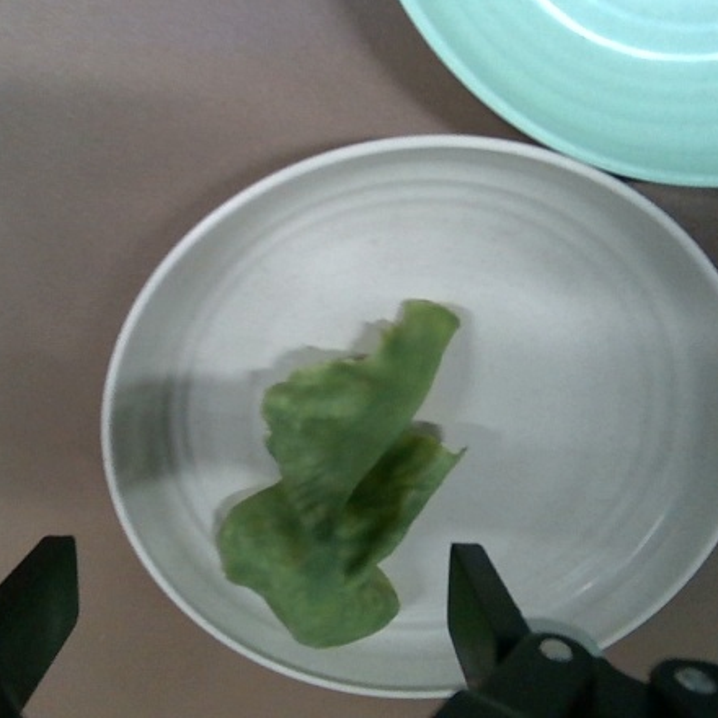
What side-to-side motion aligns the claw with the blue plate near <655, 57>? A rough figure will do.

4 inches right

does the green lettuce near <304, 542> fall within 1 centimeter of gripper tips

no

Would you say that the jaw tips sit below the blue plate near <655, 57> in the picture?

yes

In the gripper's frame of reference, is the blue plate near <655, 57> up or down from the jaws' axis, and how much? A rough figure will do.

5 inches up

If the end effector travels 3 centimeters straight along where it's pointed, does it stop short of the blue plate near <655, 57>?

no

